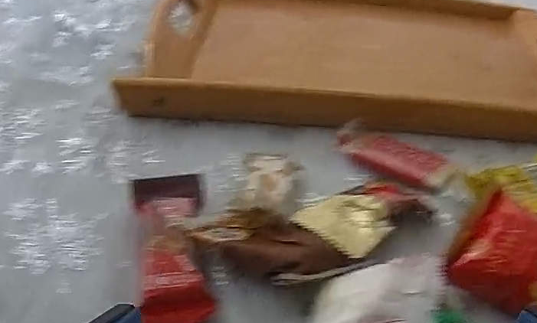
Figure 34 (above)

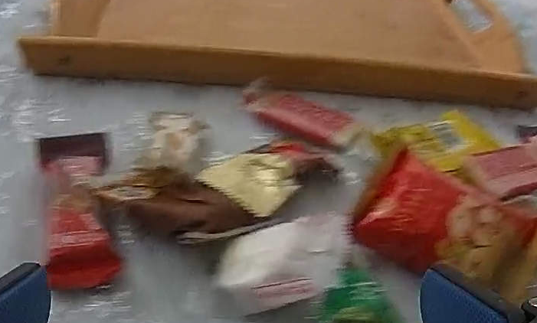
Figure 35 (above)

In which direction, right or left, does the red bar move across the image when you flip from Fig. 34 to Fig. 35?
left

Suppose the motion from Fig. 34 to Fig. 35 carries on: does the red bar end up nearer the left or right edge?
left

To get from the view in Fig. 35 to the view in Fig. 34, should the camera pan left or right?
left

